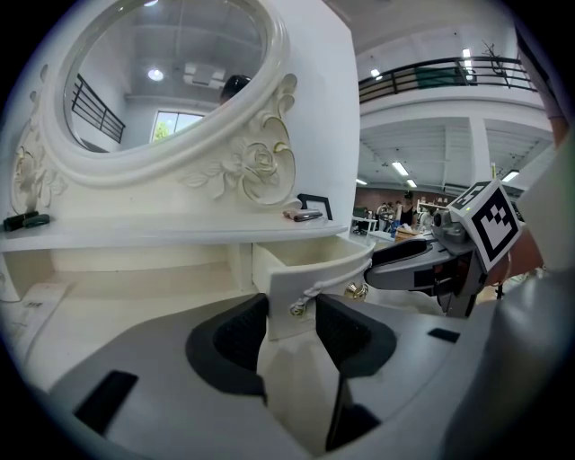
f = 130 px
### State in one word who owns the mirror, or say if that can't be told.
Unknown

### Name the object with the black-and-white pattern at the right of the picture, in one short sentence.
It is a white block or panel with a black-and-white square fiducial marker on it.

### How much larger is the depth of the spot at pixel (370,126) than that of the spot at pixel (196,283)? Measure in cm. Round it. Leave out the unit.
187

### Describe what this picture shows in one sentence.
A gripper's jaws reach toward an open drawer of an ornate white vanity with an oval mirror, with another gripper carrying a patterned marker at the right and a large workshop-like room behind.

